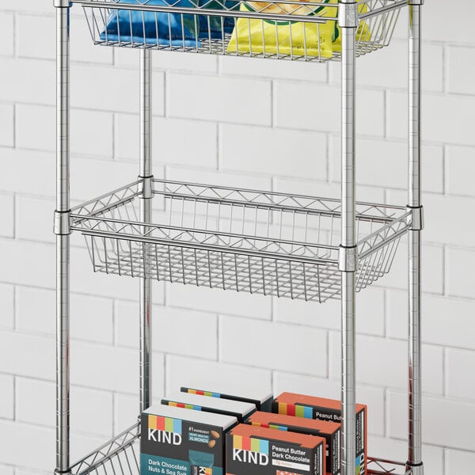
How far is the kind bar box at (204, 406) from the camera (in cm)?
397.5
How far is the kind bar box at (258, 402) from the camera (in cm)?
408.4
